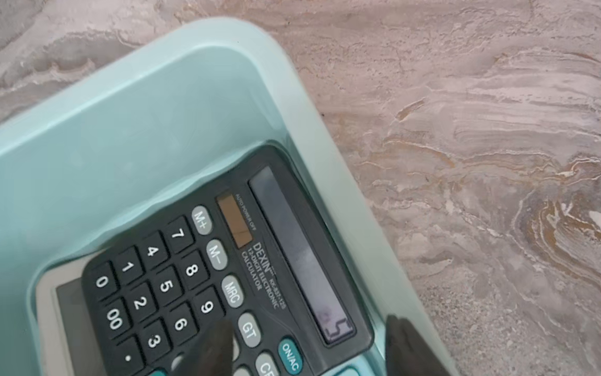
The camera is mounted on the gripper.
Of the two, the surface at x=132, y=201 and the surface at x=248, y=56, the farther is the surface at x=132, y=201.
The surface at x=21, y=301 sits 22 cm from the camera.
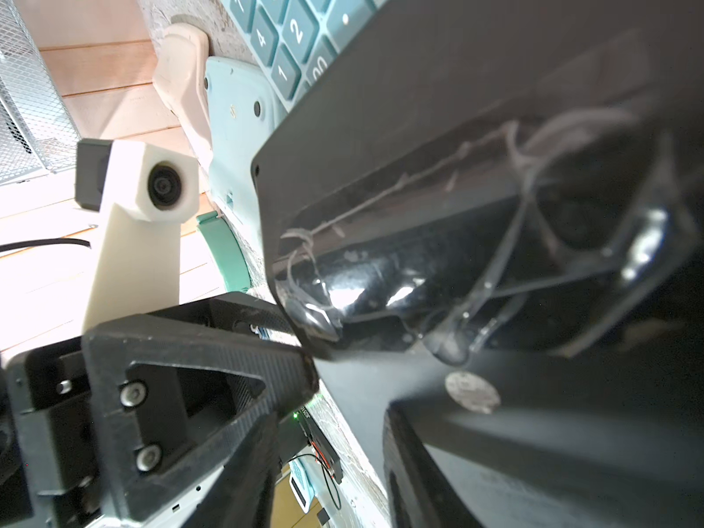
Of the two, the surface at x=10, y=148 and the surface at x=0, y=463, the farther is the surface at x=10, y=148.
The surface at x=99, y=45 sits 40 cm from the camera.
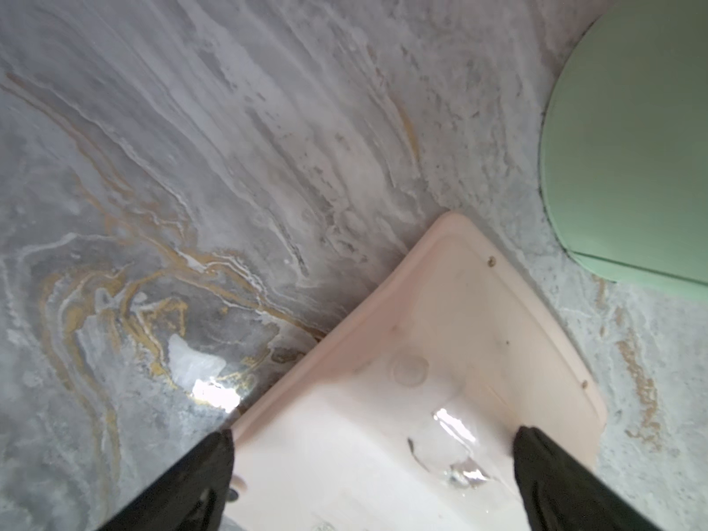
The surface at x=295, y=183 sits 10 cm from the camera.
